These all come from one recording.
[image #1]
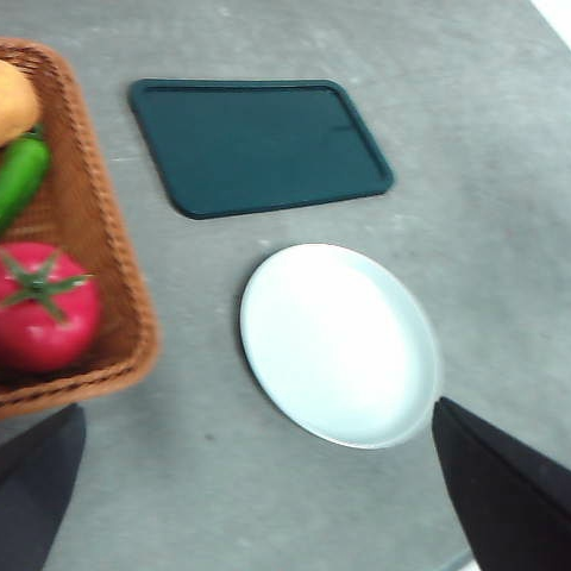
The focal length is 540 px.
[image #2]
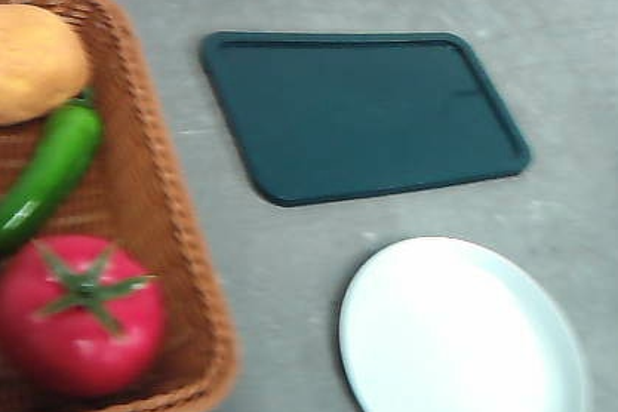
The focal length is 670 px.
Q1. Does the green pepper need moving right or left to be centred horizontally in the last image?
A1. right

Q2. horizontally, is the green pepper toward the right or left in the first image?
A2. left

